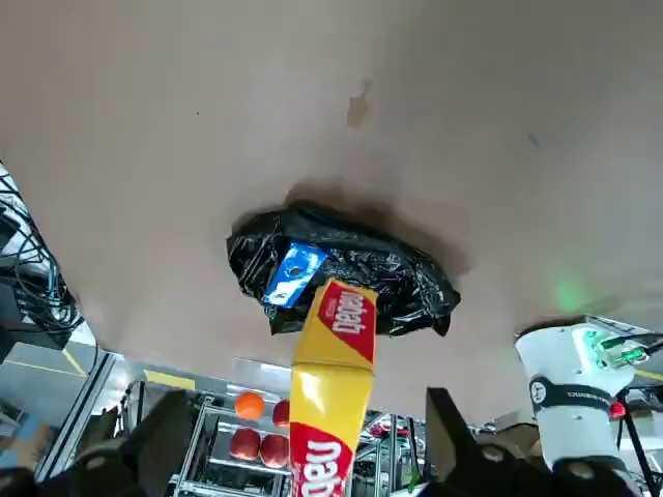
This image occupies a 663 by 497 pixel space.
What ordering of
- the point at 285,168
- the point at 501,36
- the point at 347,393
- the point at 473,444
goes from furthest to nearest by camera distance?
the point at 285,168 > the point at 501,36 > the point at 347,393 > the point at 473,444

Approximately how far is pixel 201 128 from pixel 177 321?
0.569m

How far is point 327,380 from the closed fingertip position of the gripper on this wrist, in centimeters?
10.0

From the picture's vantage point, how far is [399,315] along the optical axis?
695 millimetres

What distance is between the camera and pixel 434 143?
1.558 feet

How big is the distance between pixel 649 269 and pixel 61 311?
114.6cm

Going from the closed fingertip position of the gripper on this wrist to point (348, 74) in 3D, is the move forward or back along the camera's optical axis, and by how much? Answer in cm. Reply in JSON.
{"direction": "forward", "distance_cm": 26.6}

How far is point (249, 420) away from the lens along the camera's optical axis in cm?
104.8

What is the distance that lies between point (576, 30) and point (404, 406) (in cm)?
105.2

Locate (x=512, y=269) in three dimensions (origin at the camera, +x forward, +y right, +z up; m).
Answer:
(0.637, 0.286, -0.031)

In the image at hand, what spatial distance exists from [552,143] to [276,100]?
0.319 metres

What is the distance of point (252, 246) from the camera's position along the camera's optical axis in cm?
61.4

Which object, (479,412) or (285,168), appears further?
(479,412)

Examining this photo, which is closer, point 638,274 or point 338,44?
point 338,44

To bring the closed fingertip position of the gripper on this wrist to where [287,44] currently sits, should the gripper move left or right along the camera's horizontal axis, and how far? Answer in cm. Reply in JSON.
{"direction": "left", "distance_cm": 3.8}

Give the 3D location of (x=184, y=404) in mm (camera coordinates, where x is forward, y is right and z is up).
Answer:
(138, -51, -53)

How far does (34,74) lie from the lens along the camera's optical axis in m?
0.472

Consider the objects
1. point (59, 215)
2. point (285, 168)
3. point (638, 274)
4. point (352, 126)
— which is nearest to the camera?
point (352, 126)

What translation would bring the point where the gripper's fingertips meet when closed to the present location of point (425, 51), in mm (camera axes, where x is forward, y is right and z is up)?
(239, 100, 252)

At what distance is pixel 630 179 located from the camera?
0.479 meters

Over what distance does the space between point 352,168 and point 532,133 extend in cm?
21.3

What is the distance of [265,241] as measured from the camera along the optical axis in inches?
23.26

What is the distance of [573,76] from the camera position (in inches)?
15.50

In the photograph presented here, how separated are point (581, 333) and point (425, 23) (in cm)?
60.4

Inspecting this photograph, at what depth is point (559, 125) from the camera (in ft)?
1.431

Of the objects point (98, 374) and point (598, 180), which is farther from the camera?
point (98, 374)

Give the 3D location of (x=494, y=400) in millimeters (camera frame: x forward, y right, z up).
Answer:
(1059, 430, -398)
